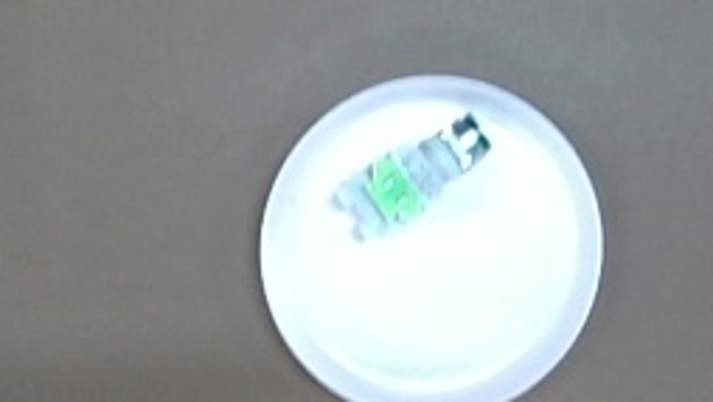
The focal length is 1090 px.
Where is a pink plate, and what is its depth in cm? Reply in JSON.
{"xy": [444, 341], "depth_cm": 60.4}
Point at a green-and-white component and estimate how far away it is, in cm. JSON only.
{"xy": [408, 181], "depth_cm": 57.0}
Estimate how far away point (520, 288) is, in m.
0.60
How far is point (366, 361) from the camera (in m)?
0.60
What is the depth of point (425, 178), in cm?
57.0
